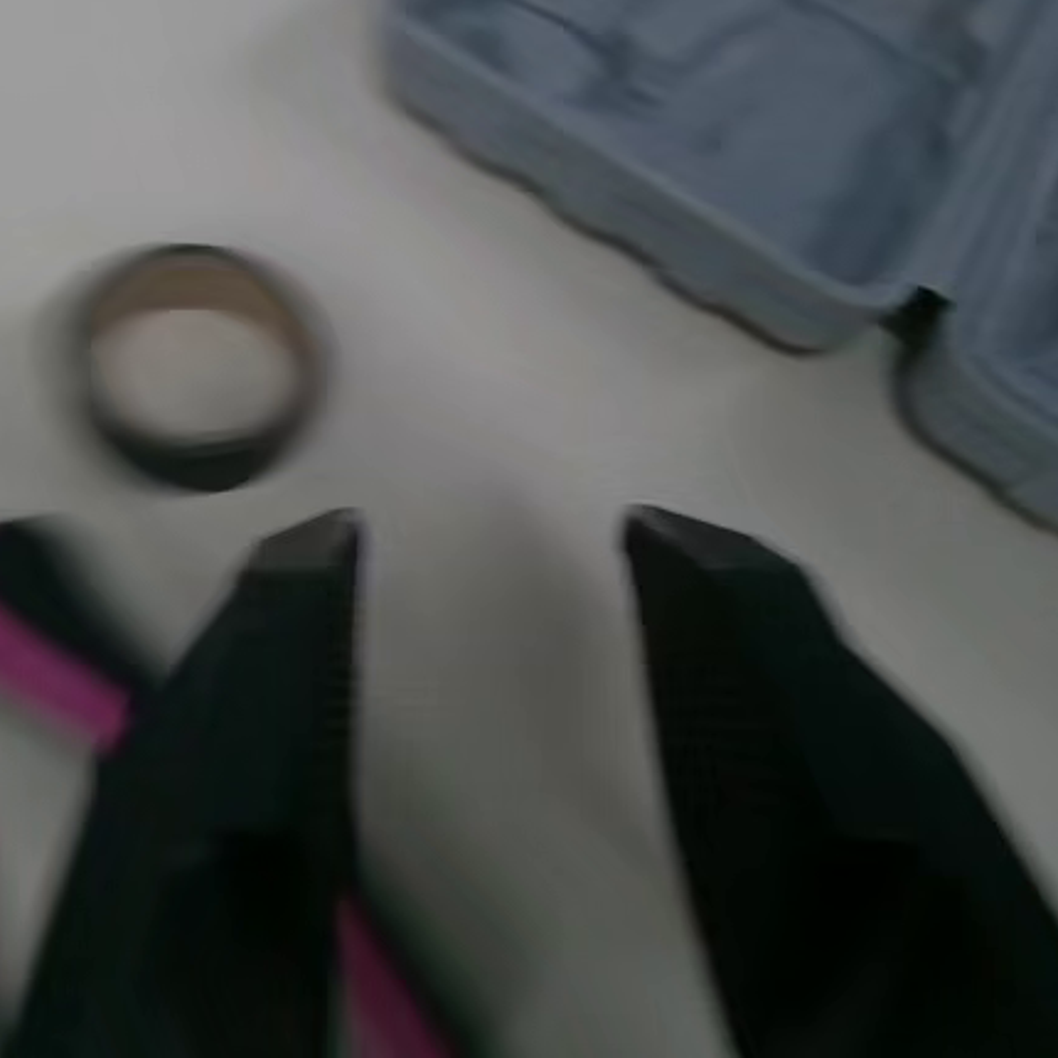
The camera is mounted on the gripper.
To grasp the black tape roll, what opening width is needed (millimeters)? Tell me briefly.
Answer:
The real-world width of the black tape roll is close to 39 mm.
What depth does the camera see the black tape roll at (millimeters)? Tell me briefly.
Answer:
Measured from the camera, the black tape roll is 167 mm away.
